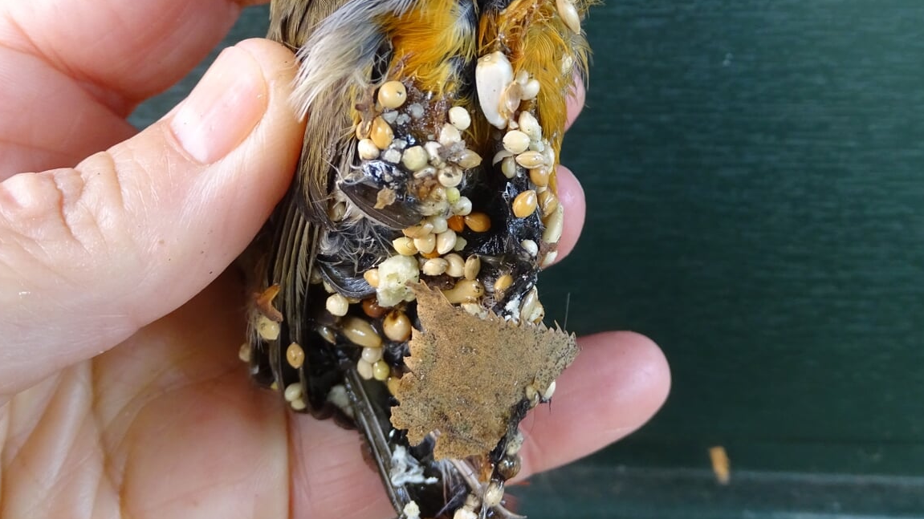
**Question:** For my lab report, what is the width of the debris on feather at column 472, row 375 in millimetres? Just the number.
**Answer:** 20

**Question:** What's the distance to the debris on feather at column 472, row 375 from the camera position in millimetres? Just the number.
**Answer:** 114

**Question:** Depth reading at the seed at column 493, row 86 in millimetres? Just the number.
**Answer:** 108

